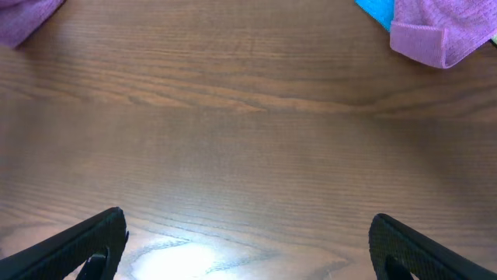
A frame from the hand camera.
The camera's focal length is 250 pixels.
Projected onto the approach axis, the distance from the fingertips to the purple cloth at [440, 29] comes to 25.6 centimeters.
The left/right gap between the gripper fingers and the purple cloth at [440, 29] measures 23.1 centimeters right.
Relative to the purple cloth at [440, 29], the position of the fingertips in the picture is lower.
